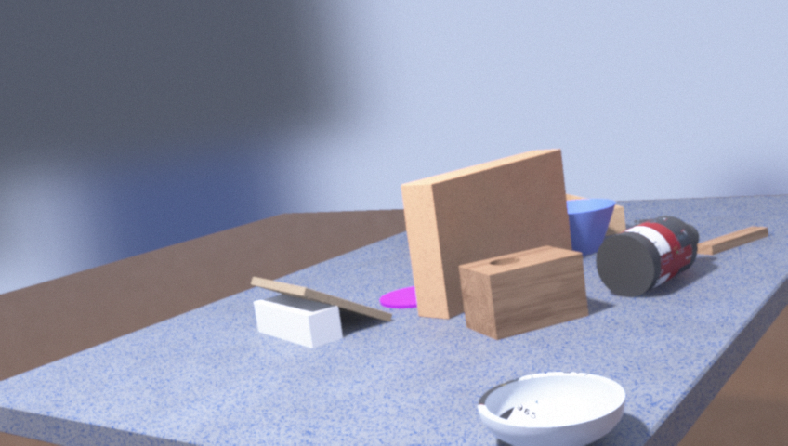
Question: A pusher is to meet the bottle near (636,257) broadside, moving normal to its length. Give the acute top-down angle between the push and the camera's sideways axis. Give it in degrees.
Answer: About 45°

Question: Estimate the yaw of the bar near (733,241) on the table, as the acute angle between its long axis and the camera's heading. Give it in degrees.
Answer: About 58°

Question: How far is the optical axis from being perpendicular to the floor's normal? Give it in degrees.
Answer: About 9°

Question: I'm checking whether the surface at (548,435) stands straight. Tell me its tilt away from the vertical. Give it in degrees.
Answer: About 11°

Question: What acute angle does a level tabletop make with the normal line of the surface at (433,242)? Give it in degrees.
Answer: About 0°

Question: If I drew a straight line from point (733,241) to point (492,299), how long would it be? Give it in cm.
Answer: About 39.6 cm

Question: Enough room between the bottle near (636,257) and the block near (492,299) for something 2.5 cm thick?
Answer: Yes

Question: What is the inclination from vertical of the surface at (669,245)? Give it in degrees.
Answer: About 23°

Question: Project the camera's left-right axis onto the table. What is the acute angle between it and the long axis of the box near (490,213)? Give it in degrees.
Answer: About 48°

